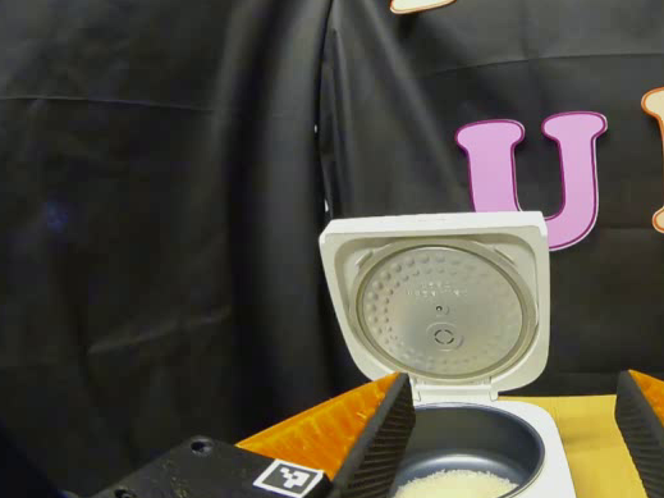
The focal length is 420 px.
which one is more distant the spot at (425,392) or the spot at (479,14)
the spot at (479,14)

depth from camera for the spot at (410,232)
roughly 14.9 inches

Quick one: depth of the spot at (656,337)?
roughly 22.3 inches

is the camera less than 80 inches away from the spot at (393,113)
Answer yes or no.
yes

How much distance separates the camera from the spot at (362,150)?
roughly 33.1 inches

Find the depth of the spot at (635,106).
roughly 20.4 inches

what is distance between the spot at (410,232) and the spot at (425,392)
roughly 9.5 inches

